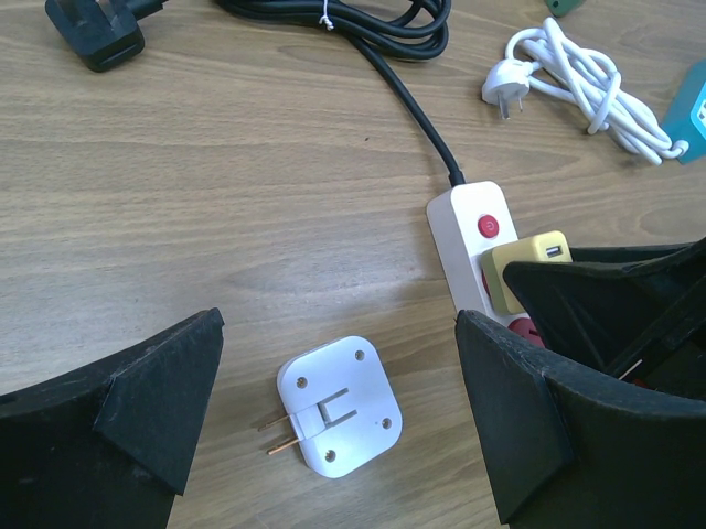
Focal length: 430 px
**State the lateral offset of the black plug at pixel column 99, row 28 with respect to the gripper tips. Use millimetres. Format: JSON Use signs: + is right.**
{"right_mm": -122}

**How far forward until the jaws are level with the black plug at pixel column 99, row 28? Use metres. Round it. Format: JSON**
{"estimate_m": 0.15}

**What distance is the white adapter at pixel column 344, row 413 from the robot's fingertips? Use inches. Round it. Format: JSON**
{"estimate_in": 4}

